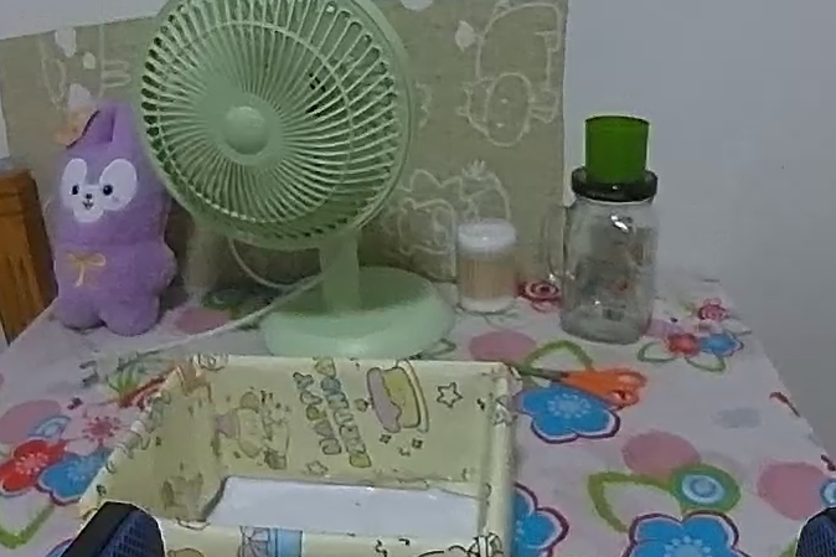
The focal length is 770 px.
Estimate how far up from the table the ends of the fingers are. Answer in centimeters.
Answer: 22.9 centimetres
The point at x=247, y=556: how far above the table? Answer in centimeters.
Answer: 8.6 centimetres
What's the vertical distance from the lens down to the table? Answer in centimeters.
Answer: 31.7 centimetres
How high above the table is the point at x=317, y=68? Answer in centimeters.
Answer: 25.0 centimetres
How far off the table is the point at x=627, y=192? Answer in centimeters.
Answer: 13.4 centimetres
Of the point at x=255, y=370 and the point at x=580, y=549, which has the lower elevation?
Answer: The point at x=580, y=549
